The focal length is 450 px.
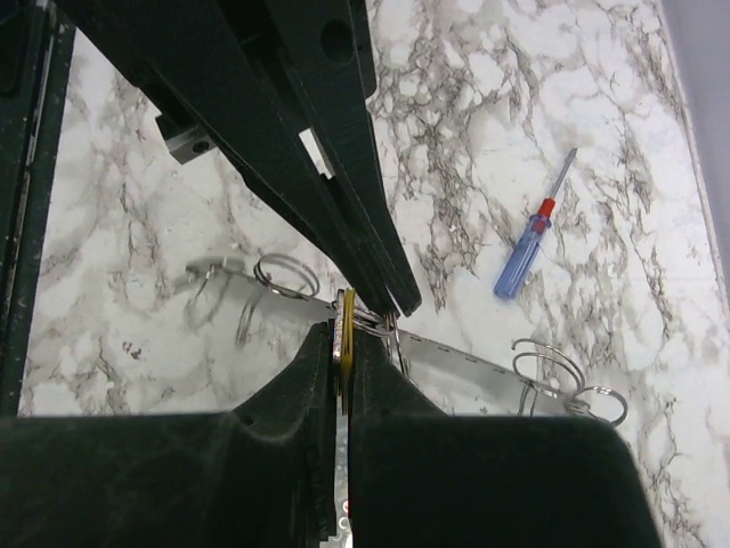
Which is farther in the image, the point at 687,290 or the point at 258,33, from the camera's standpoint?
the point at 687,290

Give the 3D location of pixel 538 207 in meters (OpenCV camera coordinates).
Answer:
(0.187, -0.077, 0.490)

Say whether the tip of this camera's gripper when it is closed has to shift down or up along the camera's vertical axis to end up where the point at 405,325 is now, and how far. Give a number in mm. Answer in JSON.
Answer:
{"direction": "down", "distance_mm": 28}

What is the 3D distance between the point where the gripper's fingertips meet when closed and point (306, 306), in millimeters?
289

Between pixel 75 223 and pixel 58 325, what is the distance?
9.9 cm

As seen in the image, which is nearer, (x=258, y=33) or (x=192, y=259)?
(x=258, y=33)

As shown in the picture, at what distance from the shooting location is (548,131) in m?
0.52

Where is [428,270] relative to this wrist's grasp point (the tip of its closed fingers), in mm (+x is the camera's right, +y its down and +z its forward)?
(67, -27, 308)

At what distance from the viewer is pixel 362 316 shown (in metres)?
0.14

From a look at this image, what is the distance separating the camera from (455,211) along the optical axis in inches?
18.75

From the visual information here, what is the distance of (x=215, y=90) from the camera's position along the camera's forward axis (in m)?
0.10

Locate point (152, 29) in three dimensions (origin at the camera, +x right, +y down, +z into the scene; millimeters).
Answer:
(-44, -50, 89)

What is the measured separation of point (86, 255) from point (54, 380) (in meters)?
0.12

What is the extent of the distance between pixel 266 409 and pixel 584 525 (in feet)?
0.19

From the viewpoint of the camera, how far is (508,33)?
1.774 feet

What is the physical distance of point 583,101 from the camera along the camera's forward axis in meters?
0.53

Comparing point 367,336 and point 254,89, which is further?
point 367,336

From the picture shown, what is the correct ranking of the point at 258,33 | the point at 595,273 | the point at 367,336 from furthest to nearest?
the point at 595,273 > the point at 367,336 > the point at 258,33

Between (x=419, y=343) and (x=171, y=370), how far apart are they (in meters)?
0.23

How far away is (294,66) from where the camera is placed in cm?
10.2

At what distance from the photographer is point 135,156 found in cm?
44.7

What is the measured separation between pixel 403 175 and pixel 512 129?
5.70 inches

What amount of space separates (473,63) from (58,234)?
1.577 feet

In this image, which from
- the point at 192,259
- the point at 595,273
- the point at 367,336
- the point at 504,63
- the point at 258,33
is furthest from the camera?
the point at 504,63

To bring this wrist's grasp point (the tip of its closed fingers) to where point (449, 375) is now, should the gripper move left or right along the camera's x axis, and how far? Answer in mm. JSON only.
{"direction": "right", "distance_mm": 85}

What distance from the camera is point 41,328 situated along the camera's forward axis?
1.311ft

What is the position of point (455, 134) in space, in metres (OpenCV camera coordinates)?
(0.097, -0.160, 0.499)
